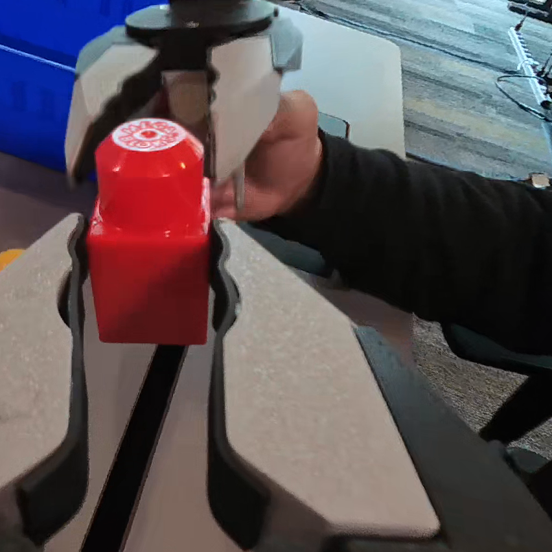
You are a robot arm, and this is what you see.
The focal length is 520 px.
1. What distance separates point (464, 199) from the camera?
It's 16.6 inches away.
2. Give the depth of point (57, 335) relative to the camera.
Approximately 3.4 inches.
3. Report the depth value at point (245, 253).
4.5 inches, roughly.
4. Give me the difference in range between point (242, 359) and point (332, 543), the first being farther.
Point (242, 359) sits 0.9 inches further back.
